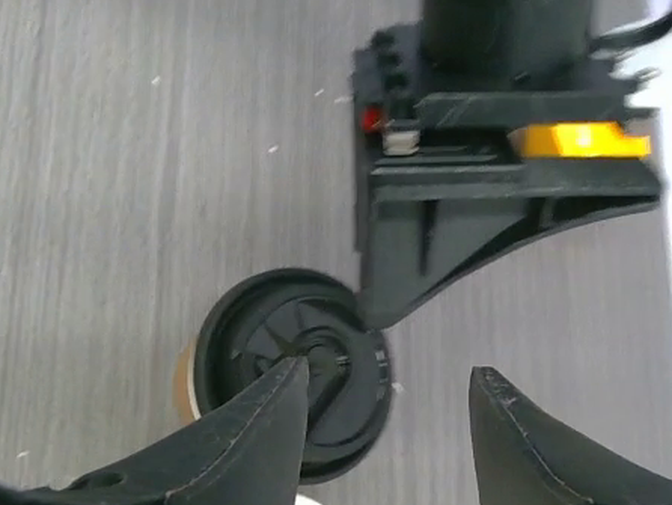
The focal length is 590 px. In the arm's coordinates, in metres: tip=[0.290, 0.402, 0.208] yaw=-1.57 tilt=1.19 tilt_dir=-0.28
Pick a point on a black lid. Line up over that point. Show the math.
Black lid: at (293, 311)
Where the gripper would land: (181, 412)
Gap right in the image ≈ 0.011 m
Gap up in the image ≈ 0.035 m
Image right, in the arm's axes = (cos(yaw), sin(yaw)) = (cos(-1.57), sin(-1.57)) = (0.001, -1.000)
Image up, in the arm's axes = (-sin(yaw), cos(yaw)) = (1.000, 0.001)
Move = gap right × image right + gap up × image up = 0.011 × (0.001, -1.000) + 0.035 × (1.000, 0.001) = (0.035, -0.011) m
Goal = tip + move = (0.290, 0.402) + (0.035, -0.011) = (0.325, 0.391) m
Length of the move = √(0.035² + (-0.011)²) = 0.037 m
Lined up already (within 0.02 m)? 0.037 ≥ 0.02, so no
